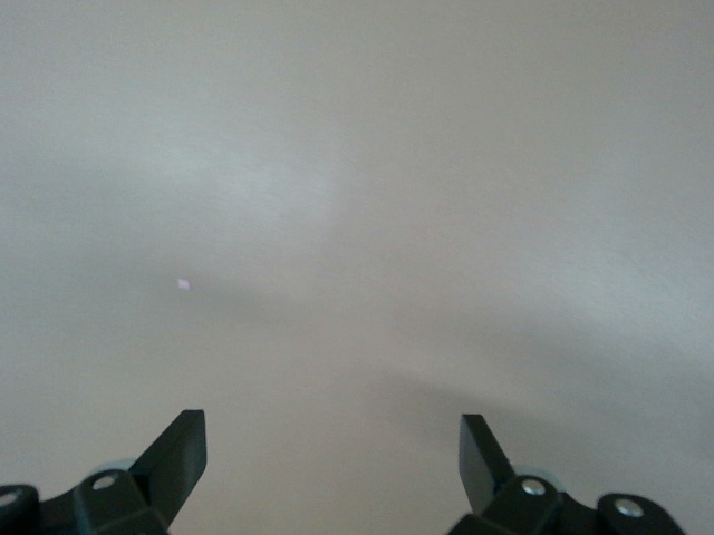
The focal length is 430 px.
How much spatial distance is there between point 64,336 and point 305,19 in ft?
1.115

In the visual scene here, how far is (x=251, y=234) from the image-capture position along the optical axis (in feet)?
1.179

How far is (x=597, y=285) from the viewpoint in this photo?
342 millimetres

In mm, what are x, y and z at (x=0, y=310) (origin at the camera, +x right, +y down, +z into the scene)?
(-319, 34, 380)

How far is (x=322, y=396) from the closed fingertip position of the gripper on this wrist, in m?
0.204

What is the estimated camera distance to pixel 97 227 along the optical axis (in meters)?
0.369

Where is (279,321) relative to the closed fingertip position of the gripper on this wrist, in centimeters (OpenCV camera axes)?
(-5.7, -2.1, 19.8)

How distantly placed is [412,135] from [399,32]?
0.269ft

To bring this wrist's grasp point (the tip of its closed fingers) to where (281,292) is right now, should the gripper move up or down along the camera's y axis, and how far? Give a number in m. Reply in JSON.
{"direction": "up", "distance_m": 0.045}

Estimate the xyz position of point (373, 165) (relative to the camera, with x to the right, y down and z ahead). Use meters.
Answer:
(0.010, -0.086, 0.349)

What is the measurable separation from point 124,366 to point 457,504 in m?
0.309

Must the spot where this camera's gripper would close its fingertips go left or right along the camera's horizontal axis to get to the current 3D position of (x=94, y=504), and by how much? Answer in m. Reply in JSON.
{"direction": "left", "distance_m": 0.050}

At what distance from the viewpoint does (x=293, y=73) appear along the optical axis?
1.147 feet

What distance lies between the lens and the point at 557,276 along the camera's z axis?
13.55 inches

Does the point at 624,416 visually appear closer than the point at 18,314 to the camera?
Yes

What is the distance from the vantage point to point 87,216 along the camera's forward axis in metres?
0.369

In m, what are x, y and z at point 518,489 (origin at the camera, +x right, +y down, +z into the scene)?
(0.038, 0.053, 0.104)

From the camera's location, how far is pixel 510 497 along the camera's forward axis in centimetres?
10.1

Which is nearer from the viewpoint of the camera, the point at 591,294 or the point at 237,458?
the point at 591,294

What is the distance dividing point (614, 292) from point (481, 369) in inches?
4.78

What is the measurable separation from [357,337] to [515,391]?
0.448 ft

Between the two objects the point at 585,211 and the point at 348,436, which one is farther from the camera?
the point at 348,436

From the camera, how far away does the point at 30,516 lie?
0.097 metres

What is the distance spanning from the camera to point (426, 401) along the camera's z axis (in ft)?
1.171

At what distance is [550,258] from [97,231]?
0.380 meters
